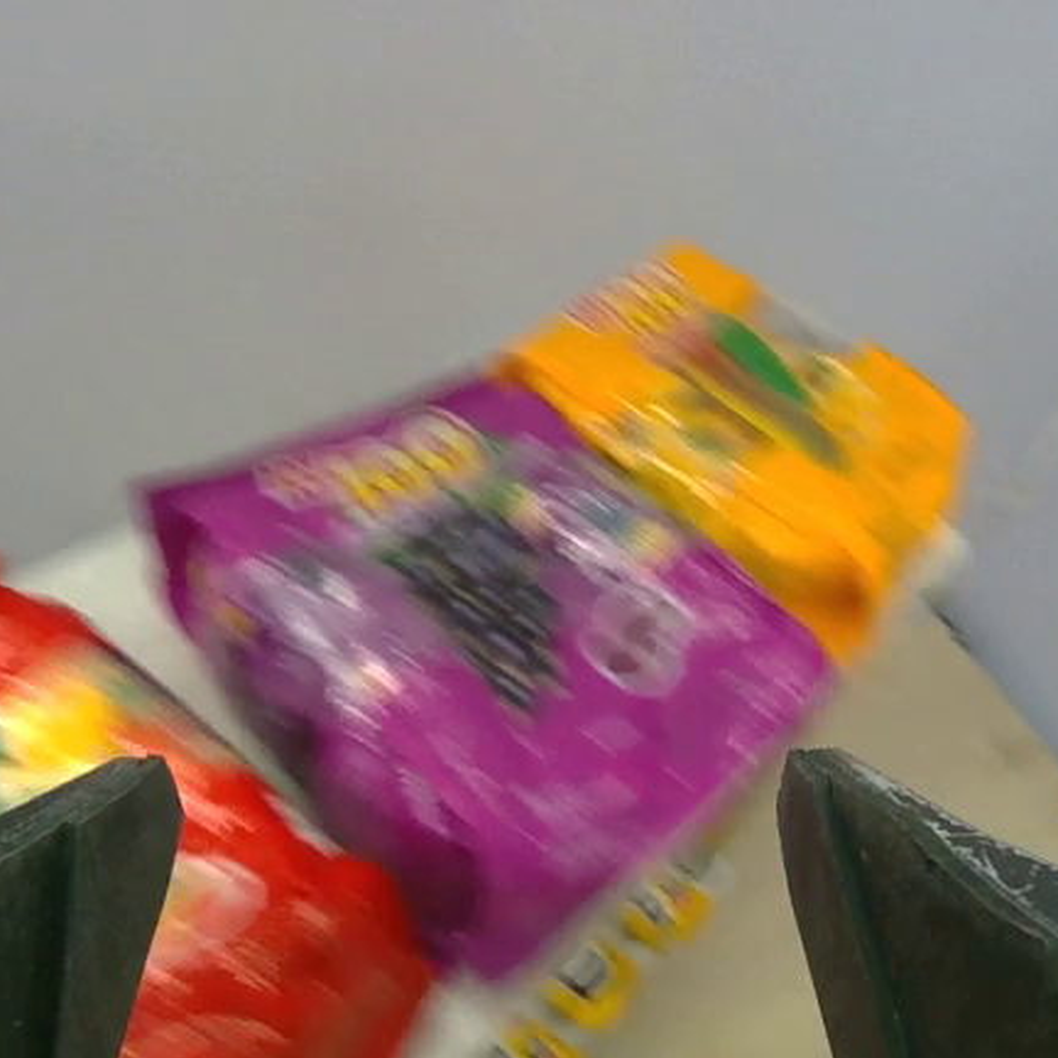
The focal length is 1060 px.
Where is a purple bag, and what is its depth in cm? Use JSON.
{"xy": [515, 672], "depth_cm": 27.7}
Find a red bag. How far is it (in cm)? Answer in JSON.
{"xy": [285, 973], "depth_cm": 21.1}
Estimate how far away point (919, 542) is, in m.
0.370
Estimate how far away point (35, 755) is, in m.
0.220
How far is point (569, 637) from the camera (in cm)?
29.7
